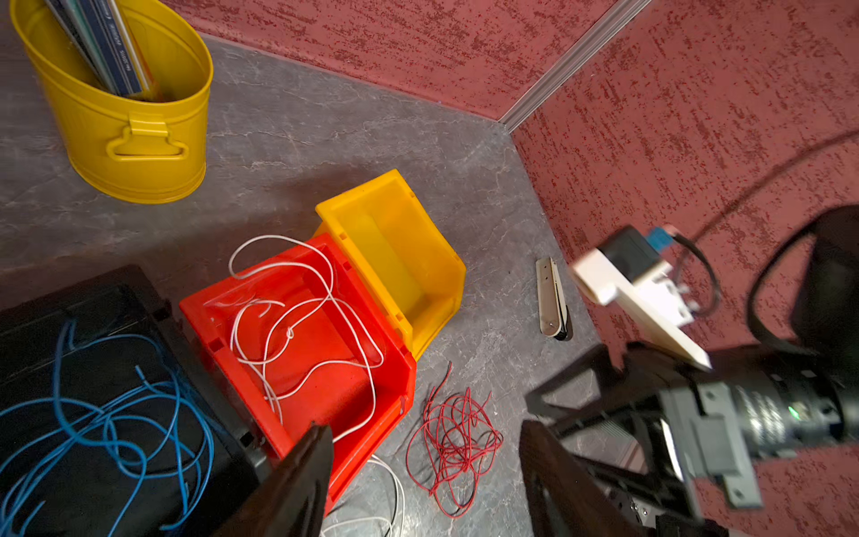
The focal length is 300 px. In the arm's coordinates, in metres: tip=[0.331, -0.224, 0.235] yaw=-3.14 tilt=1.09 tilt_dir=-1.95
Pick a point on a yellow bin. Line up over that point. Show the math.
Yellow bin: pixel (410, 267)
Where the gripper would land: (271, 440)
Gap right in the image ~ 0.128 m
Gap up in the image ~ 0.193 m
Image right, in the arm's axes = (cos(yaw), sin(yaw)) = (cos(-3.14), sin(-3.14)) = (-1.000, -0.002)
Image up, in the arm's axes = (-sin(yaw), cos(yaw)) = (0.002, -1.000)
Move = gap right * image right + gap up * image up = 0.128 * (-1.000, -0.002) + 0.193 * (0.002, -1.000) = (-0.128, -0.193) m
Goal = tip + move = (0.331, -0.224) + (-0.128, -0.193) = (0.203, -0.417) m
Length of the move = sqrt((-0.128)**2 + (-0.193)**2) = 0.232 m
Already lined up (within 0.02 m)? 0.232 >= 0.02, so no
